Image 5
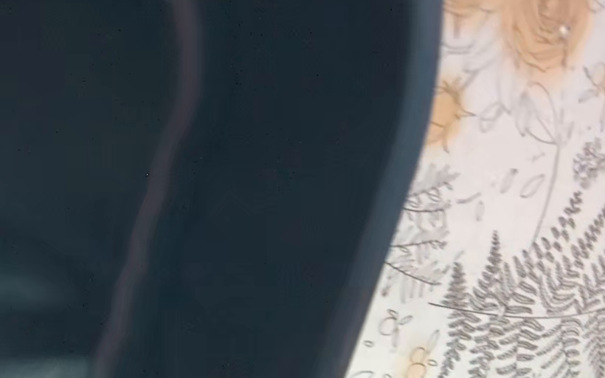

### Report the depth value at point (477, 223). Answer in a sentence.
The camera depth at point (477, 223) is 171 millimeters.

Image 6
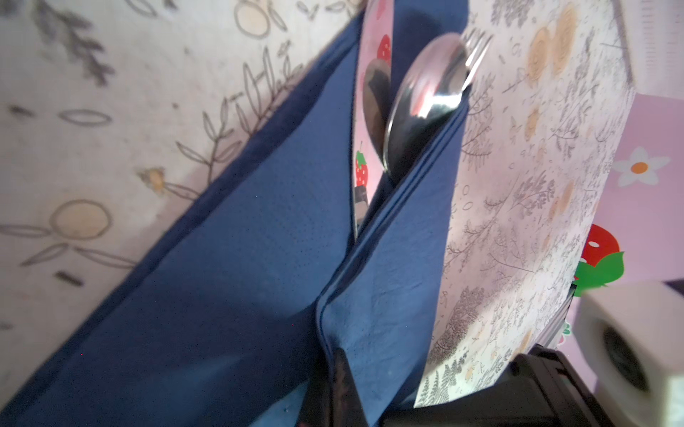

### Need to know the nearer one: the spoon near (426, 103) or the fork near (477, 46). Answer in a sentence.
Weighing the spoon near (426, 103) against the fork near (477, 46) for camera distance, the nearer is the spoon.

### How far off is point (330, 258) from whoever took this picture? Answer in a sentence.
The image puts point (330, 258) at a depth of 83 millimeters.

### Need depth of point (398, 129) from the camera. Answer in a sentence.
From where the picture was taken, point (398, 129) is about 82 millimeters away.

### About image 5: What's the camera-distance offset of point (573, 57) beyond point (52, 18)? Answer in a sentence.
With point (52, 18) set to zero depth, point (573, 57) sits at 73 millimeters.

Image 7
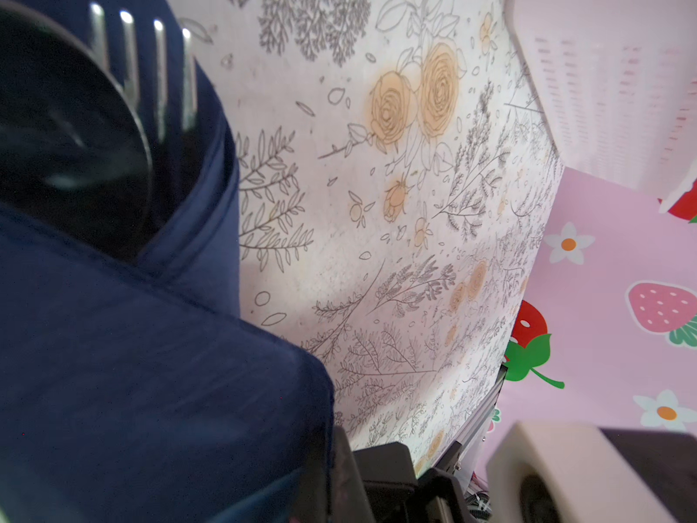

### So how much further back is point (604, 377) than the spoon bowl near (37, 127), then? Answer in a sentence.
In this image, point (604, 377) is behind the spoon bowl near (37, 127) by roughly 431 millimeters.

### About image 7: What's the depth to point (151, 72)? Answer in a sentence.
The camera is separated from point (151, 72) by 64 millimeters.

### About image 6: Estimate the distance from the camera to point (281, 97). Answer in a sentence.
The image puts point (281, 97) at a depth of 66 millimeters.

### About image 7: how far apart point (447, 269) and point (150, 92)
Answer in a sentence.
Measured point to point, point (447, 269) and point (150, 92) are 209 millimeters apart.

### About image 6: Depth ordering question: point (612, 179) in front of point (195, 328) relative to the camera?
no

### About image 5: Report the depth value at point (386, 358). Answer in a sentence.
The camera sees point (386, 358) at a depth of 163 millimeters.

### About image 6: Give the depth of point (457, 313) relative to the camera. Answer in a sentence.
Seen from the camera, point (457, 313) lies at a depth of 177 millimeters.

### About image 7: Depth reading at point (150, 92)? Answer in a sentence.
From the look of it, point (150, 92) is 65 millimeters from the camera.

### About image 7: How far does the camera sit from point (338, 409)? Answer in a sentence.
The camera sees point (338, 409) at a depth of 170 millimeters.

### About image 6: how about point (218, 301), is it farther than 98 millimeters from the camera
no

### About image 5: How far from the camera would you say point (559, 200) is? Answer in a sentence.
Looking through the camera, point (559, 200) is about 190 millimeters away.

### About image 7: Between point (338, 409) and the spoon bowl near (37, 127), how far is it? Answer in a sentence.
The actual distance between the spoon bowl near (37, 127) and point (338, 409) is close to 167 millimeters.

